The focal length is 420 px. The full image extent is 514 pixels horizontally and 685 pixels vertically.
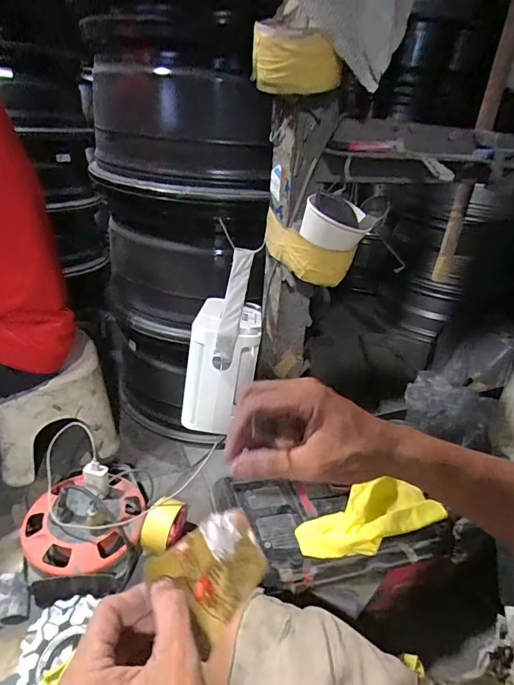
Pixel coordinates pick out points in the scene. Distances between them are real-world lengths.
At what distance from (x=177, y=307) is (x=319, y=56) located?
1.848 feet

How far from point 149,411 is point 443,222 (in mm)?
908

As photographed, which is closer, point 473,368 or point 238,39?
point 238,39

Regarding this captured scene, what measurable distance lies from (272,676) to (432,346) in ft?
3.493

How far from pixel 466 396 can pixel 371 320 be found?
58.3 cm

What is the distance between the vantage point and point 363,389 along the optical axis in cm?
139.9

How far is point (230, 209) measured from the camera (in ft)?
2.395

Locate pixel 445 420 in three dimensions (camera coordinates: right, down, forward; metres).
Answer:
(0.366, 0.152, 0.822)

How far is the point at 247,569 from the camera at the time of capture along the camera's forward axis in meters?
0.350

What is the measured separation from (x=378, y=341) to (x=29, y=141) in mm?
1126

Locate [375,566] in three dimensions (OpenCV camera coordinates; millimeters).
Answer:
(174, 330, 623)

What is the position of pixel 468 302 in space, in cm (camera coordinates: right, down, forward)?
(60.7, -11.4, 121.3)

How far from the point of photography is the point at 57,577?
2.188ft

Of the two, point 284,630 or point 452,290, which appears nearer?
point 284,630

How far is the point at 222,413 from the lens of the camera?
0.611 meters

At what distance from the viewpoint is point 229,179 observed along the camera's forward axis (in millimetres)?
705

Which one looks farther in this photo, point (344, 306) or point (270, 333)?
point (344, 306)

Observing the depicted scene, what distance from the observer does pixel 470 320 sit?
4.038 feet

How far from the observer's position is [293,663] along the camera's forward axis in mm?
413

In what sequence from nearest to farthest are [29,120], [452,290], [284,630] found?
[284,630], [29,120], [452,290]

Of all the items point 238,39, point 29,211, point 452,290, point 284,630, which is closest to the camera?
point 284,630

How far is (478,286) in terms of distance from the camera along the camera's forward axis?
1.180 meters

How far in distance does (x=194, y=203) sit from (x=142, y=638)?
62.0 cm
